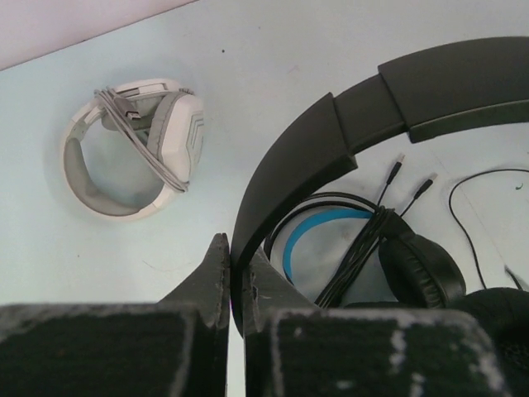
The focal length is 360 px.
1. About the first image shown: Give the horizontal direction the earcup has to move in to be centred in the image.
Left
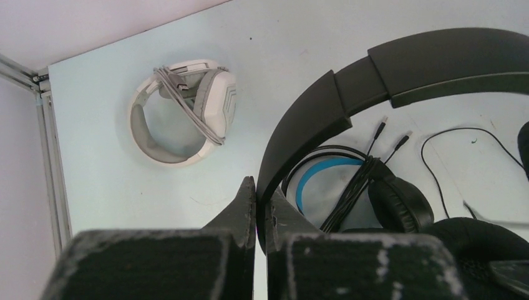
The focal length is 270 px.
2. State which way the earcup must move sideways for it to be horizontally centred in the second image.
Left
